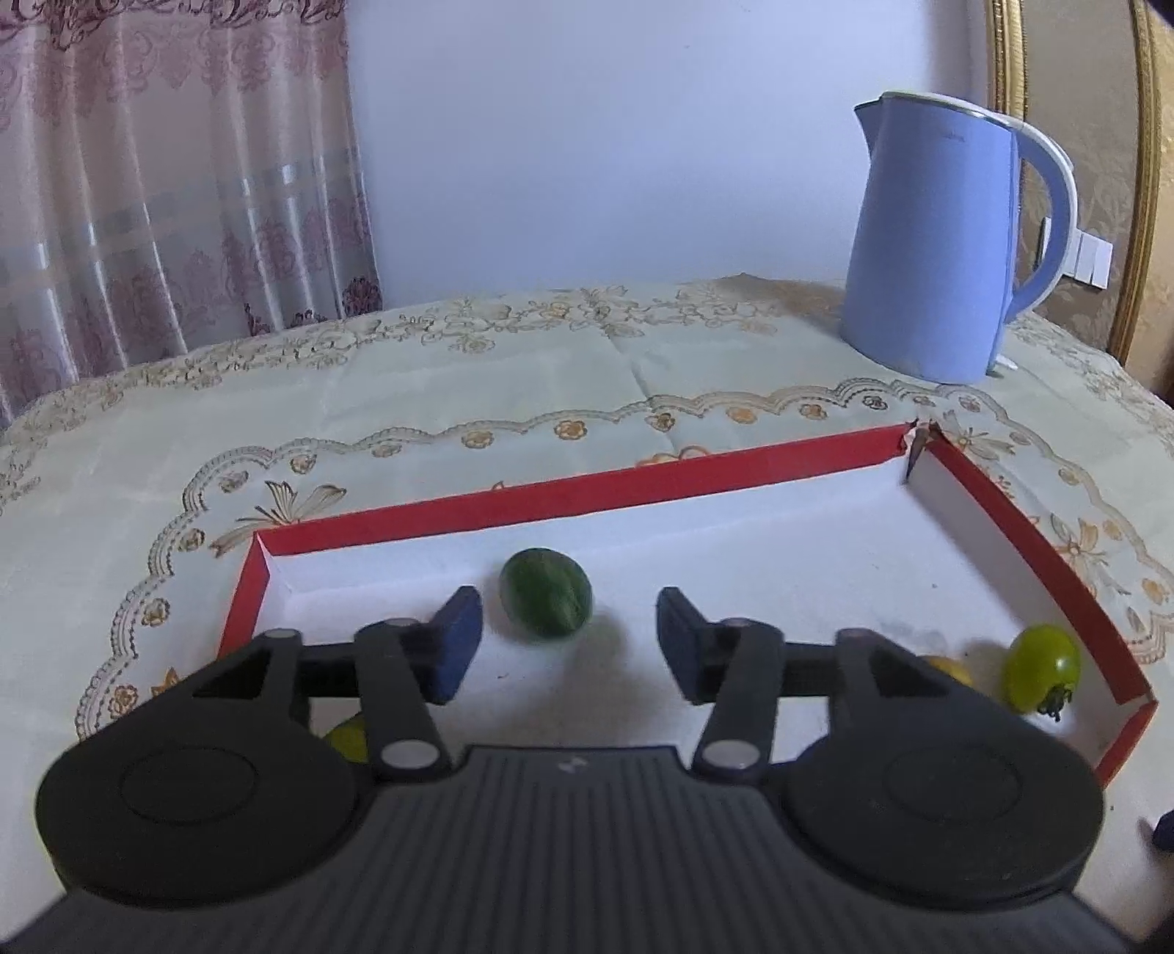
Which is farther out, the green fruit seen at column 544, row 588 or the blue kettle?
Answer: the blue kettle
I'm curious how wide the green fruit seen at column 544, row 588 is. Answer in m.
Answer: 0.032 metres
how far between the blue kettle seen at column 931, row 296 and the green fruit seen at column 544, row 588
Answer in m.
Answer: 0.368 metres
